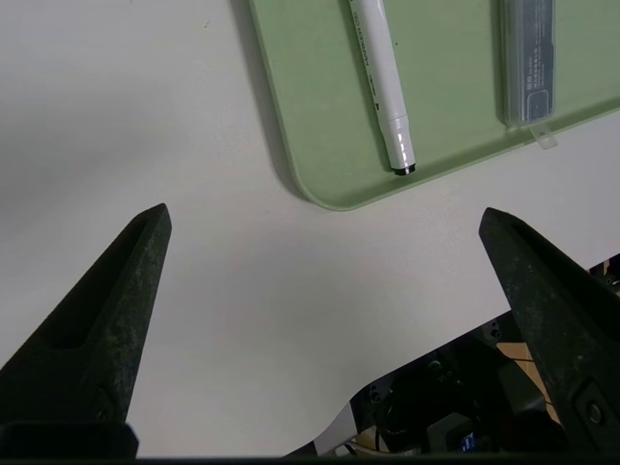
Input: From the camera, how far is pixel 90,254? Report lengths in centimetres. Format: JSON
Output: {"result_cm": 21.6}
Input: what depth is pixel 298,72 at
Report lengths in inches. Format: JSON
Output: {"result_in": 9.2}
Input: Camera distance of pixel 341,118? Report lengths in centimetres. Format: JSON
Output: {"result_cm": 25.1}
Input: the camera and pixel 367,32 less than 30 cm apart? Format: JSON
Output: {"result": true}
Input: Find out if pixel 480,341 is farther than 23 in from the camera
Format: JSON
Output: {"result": false}
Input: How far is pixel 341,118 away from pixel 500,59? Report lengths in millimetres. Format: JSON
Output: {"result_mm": 127}
